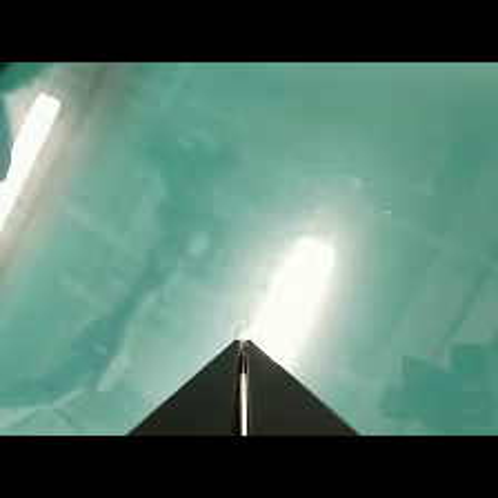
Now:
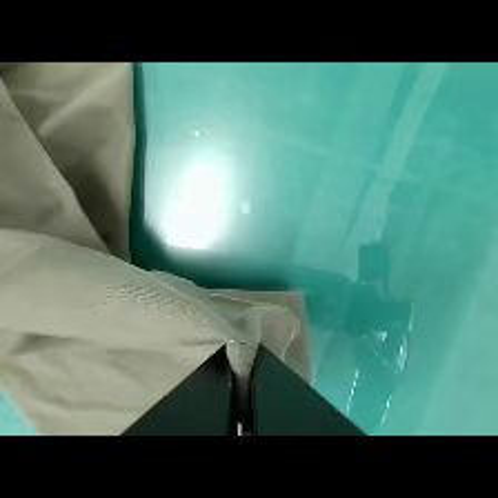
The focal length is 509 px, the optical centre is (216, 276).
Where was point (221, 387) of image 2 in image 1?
on the gripper
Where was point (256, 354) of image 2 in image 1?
on the gripper
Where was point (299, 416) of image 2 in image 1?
on the gripper
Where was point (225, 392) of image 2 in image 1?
on the gripper
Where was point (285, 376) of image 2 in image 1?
on the gripper
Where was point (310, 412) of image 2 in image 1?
on the gripper
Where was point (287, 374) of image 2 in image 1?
on the gripper
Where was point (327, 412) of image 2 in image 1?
on the gripper
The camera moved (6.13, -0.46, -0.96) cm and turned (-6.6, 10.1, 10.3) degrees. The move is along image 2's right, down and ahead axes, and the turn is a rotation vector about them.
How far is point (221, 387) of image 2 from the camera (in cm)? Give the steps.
Match in image 1: it moves with the camera, so can't triangulate
Estimated depth ≈ 12.8 cm
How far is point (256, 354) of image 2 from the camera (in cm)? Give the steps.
Match in image 1: it moves with the camera, so can't triangulate
Estimated depth ≈ 15.3 cm
